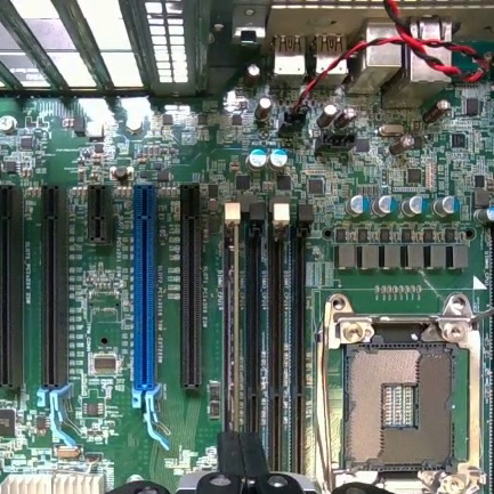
I'm curious how wide the bare CPU socket is. Measure in centimetres.
approx. 4.8 cm
